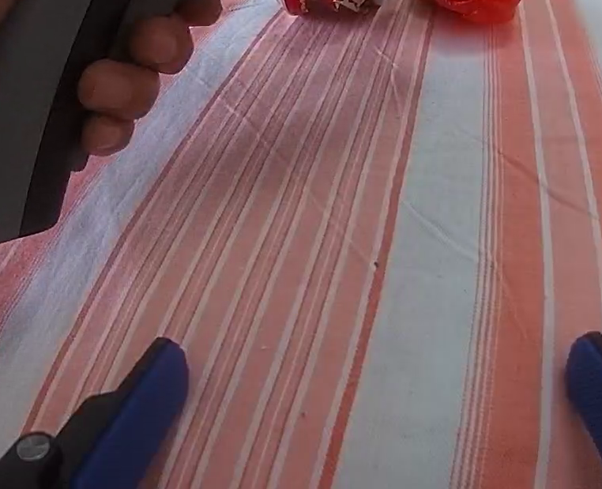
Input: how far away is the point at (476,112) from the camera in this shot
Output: approx. 0.17 m
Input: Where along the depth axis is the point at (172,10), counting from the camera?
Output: approx. 0.14 m
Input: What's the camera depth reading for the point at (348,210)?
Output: approx. 0.15 m
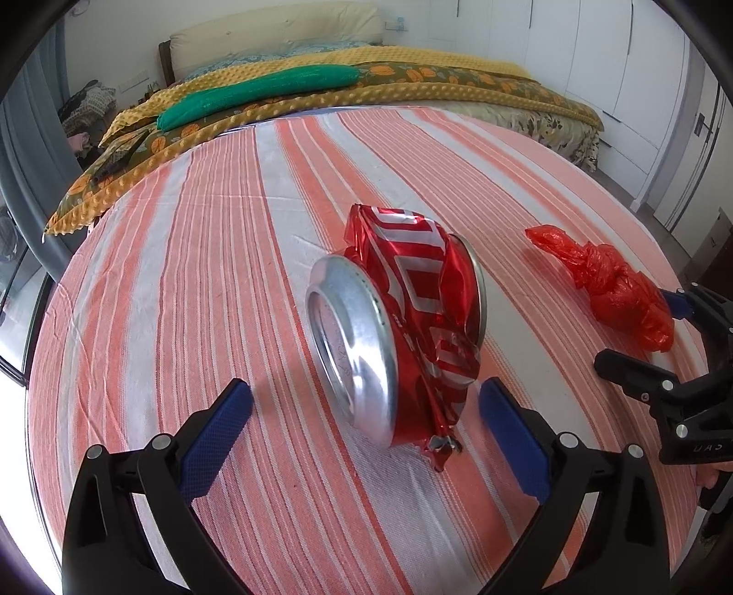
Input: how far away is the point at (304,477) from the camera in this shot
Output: approx. 0.09 m
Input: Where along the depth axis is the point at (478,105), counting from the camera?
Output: approx. 0.51 m
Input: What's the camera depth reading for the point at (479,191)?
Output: approx. 0.21 m
